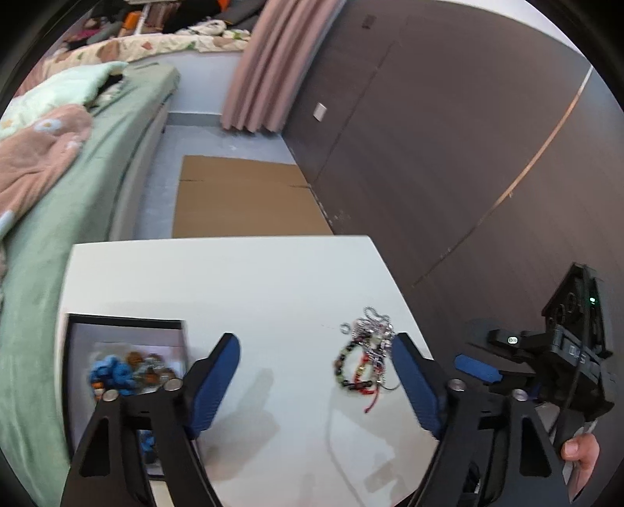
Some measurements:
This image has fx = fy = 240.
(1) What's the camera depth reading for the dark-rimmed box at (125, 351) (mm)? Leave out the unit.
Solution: 146
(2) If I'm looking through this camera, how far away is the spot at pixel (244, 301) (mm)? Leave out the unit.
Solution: 239
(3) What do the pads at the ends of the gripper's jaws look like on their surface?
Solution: The pads are plain dark blue with no obvious printed pattern.
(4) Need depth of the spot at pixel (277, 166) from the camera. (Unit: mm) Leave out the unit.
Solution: 1237
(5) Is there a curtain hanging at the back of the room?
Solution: Yes, a pinkish one.
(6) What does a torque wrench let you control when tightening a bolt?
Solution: How much turning force is applied
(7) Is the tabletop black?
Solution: No, the tabletop is white.
